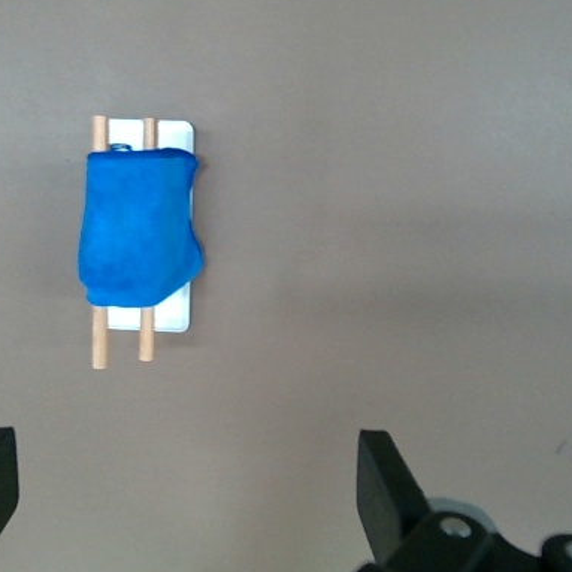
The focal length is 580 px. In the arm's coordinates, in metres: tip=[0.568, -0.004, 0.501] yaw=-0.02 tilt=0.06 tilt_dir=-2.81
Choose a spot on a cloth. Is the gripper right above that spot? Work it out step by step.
Cloth: pixel (141, 254)
Where the gripper would land: (241, 252)
Error right in the picture ≈ -0.090 m
Error up in the picture ≈ 0.014 m
Picture right, in the arm's axes = (cos(yaw), sin(yaw)) = (cos(-0.02), sin(-0.02)) = (1.000, -0.020)
Picture up, in the arm's axes = (-sin(yaw), cos(yaw)) = (0.020, 1.000)
Move = error right × picture right + error up × picture up = -0.090 × (1.000, -0.020) + 0.014 × (0.020, 1.000) = (-0.090, 0.016) m
New position = tip + move = (0.568, -0.004) + (-0.090, 0.016) = (0.478, 0.012) m
Length of the move = √((-0.090)² + 0.016²) = 0.091 m
Lined up (within 0.02 m)? 0.091 ≥ 0.02, so no
